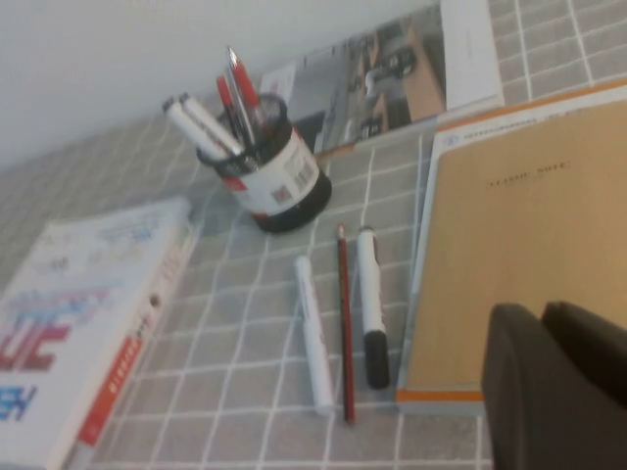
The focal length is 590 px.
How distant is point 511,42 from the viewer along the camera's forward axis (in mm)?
578

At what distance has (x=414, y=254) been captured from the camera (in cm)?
45.1

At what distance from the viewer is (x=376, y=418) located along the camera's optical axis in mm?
375

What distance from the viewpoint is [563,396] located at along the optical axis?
0.261 ft

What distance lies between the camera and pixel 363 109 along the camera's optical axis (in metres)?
0.616

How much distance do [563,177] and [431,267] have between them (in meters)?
0.104

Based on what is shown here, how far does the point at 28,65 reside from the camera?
2.892ft

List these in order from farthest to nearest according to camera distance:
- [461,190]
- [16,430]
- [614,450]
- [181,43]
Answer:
[181,43]
[16,430]
[461,190]
[614,450]

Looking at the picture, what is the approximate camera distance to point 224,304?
0.523 m

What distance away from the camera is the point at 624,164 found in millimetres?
377

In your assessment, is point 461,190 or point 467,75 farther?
point 467,75

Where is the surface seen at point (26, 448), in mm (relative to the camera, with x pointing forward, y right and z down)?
(472, -221, 165)

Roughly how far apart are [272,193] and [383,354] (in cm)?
18.7

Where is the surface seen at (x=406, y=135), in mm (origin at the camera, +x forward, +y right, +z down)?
(556, 94, -100)

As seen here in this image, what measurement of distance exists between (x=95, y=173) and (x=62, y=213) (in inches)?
3.05

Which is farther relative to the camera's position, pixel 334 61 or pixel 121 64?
pixel 121 64

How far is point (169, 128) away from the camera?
0.826m

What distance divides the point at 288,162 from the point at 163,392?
0.218 meters

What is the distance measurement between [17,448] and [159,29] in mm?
553

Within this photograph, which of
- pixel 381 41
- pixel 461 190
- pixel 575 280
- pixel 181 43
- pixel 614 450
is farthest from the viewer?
pixel 181 43

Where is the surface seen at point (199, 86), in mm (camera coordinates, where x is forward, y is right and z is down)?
(856, -153, -224)

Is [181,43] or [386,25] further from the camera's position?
[181,43]

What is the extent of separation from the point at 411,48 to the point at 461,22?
0.057 m
